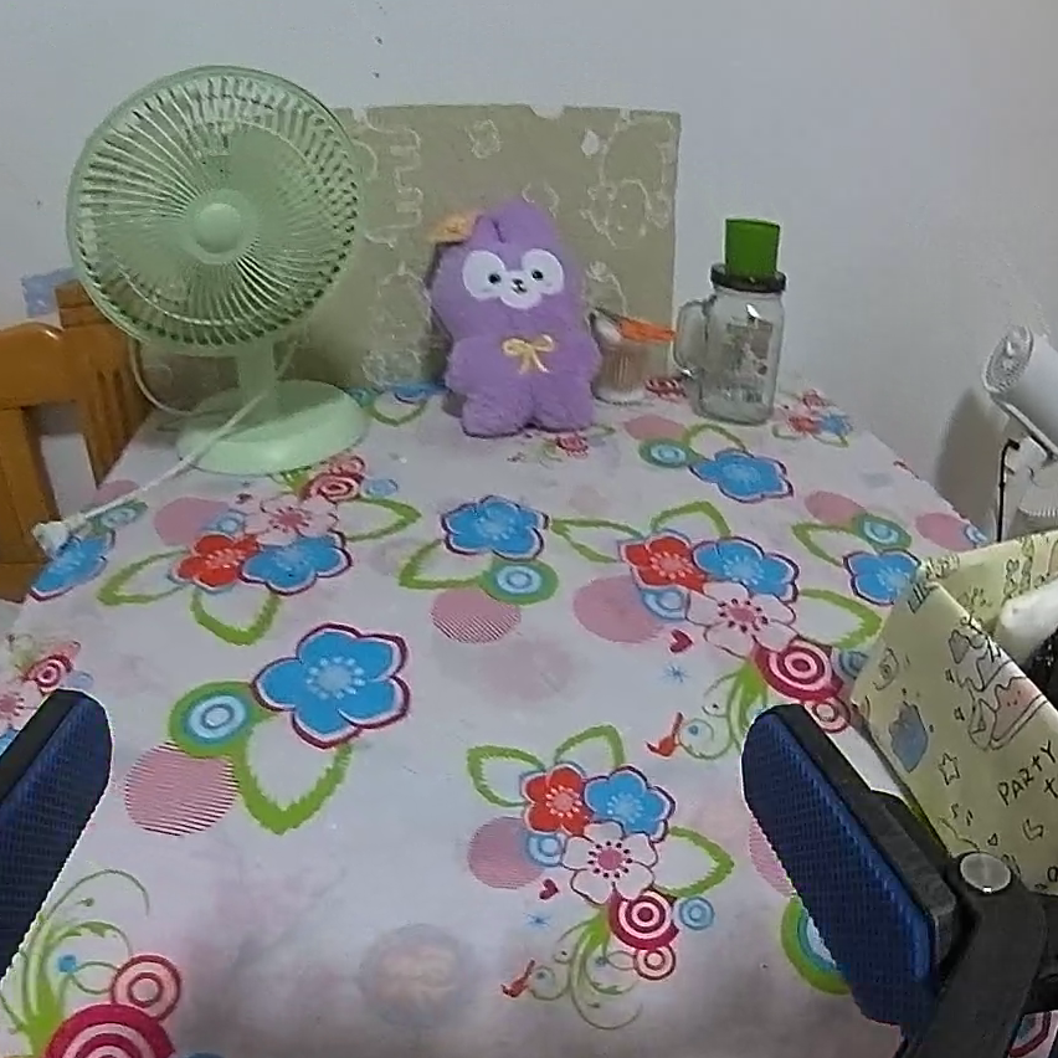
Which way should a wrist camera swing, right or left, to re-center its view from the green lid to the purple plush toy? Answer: Left.
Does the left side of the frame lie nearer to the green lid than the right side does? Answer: No.
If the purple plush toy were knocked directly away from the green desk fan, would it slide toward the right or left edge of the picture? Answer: Right.
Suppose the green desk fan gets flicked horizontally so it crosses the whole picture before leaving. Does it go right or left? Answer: Right.
